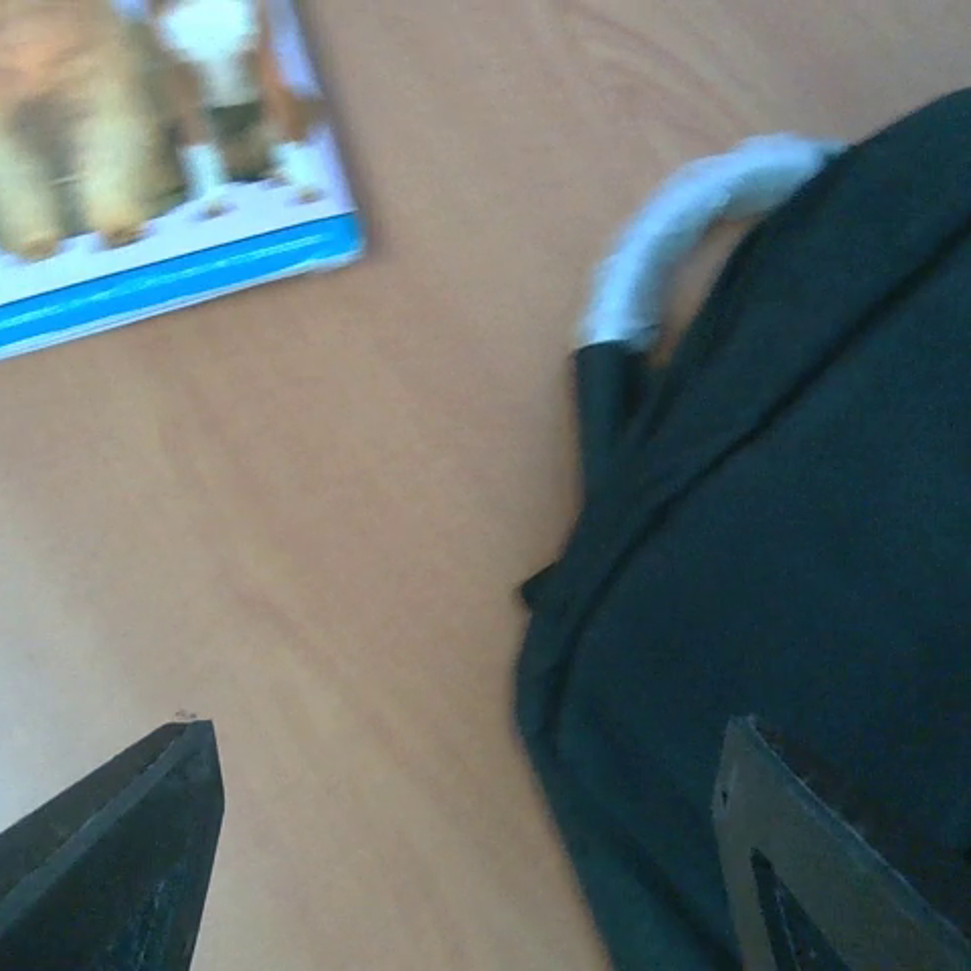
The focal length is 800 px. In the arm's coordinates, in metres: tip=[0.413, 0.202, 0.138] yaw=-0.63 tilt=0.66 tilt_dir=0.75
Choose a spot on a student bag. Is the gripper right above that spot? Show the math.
Student bag: pixel (864, 504)
Where the gripper would land: (404, 695)
Error right in the image ≈ 0.102 m
Error up in the image ≈ 0.046 m
Image right, in the arm's axes = (cos(yaw), sin(yaw)) = (cos(-0.63), sin(-0.63)) = (0.808, -0.589)
Image up, in the arm's axes = (-sin(yaw), cos(yaw)) = (0.589, 0.808)
Move = error right × image right + error up × image up = 0.102 × (0.808, -0.589) + 0.046 × (0.589, 0.808) = (0.110, -0.023) m
Target = tip + move = (0.413, 0.202) + (0.110, -0.023) = (0.523, 0.179) m
Distance to move = √(0.110² + (-0.023)²) = 0.112 m
Lined up (within 0.02 m)? 0.112 ≥ 0.02, so no
